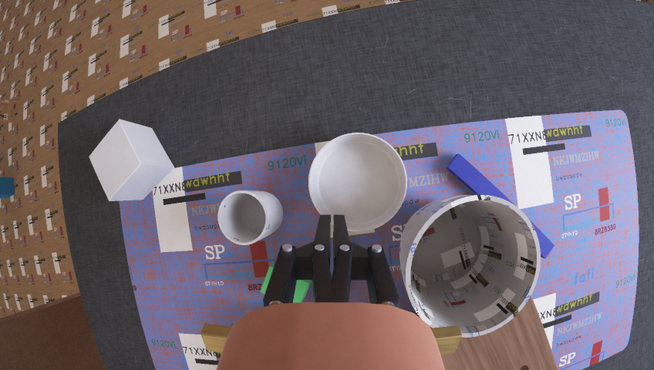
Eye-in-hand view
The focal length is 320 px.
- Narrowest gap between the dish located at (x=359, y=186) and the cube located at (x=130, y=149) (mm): 144
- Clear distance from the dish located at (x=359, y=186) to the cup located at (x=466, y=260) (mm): 12
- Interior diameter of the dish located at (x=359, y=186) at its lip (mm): 75
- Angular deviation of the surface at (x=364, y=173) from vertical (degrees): 90
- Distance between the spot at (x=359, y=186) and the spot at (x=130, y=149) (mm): 205
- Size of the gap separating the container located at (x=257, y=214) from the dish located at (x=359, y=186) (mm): 32
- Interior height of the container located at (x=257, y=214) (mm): 42
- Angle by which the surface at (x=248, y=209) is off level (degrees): 0
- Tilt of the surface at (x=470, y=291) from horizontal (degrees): 84
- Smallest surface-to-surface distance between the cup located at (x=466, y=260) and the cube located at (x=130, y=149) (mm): 221
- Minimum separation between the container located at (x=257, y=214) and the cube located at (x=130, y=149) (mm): 83
